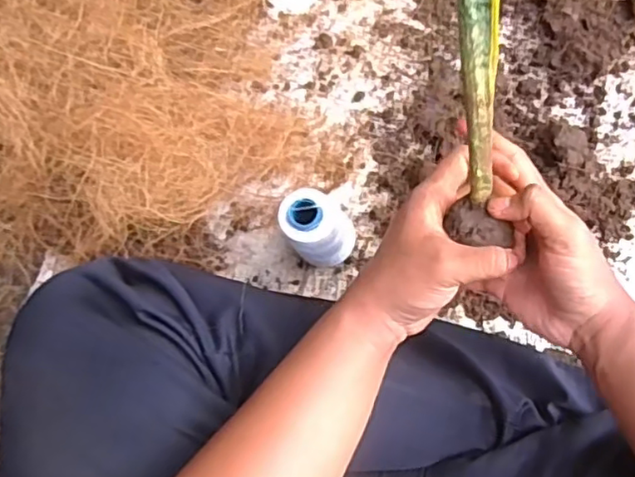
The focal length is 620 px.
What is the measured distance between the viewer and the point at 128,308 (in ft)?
1.513

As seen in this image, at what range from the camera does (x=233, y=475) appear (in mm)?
391

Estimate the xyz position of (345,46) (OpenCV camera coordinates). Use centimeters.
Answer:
(3.6, -19.8, 64.9)

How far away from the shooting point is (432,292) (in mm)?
400

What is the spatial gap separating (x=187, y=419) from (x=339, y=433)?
10.8 cm

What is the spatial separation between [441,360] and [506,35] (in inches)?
13.82

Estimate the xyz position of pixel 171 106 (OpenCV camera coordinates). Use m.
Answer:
(-0.121, -0.119, 0.602)

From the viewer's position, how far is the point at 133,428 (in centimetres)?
44.2

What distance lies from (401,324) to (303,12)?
38.8 centimetres

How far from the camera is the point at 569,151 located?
0.547m

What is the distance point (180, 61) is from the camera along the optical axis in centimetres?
62.2

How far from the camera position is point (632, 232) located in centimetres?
55.8

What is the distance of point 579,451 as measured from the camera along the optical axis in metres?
0.430

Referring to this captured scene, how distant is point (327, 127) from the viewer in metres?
0.635

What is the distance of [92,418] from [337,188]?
0.954 feet

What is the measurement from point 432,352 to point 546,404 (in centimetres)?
10.5

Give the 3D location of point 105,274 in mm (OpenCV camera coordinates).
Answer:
(-144, 26, 495)
